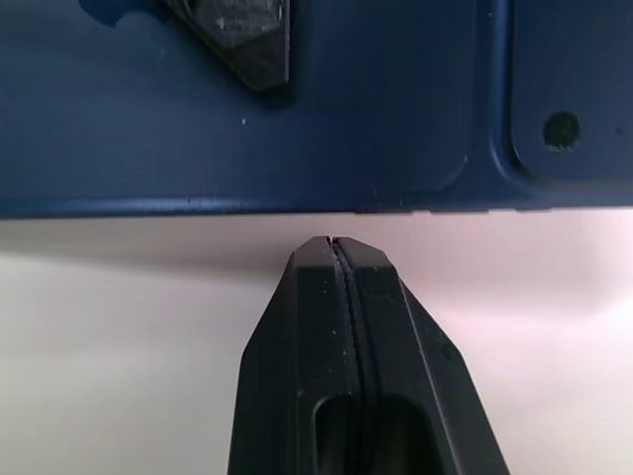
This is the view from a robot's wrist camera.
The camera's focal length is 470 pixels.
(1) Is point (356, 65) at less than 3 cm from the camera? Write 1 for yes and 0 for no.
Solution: 0
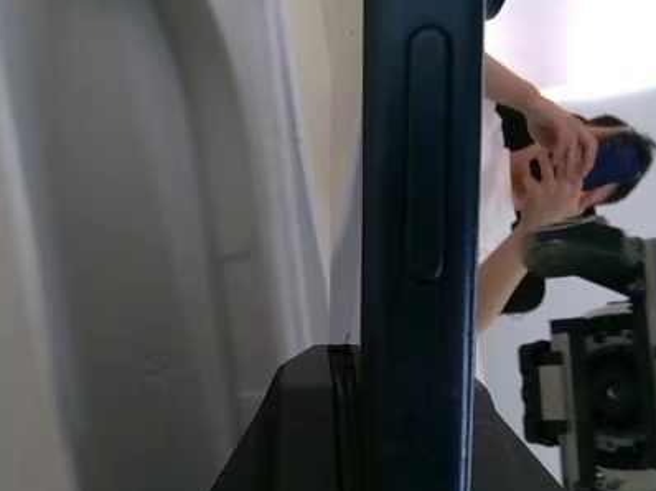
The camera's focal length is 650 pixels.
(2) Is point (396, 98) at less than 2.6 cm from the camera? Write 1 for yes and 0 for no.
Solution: 0
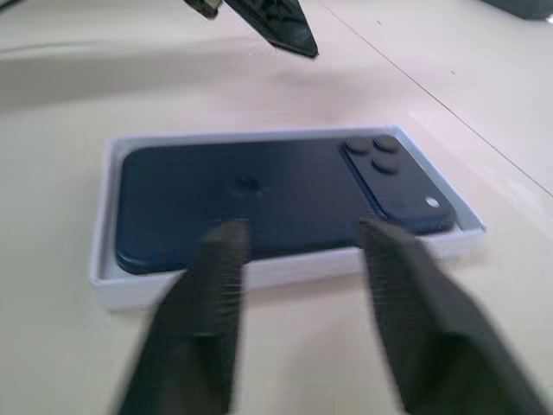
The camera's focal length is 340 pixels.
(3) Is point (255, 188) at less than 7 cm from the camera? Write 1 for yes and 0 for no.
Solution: 0
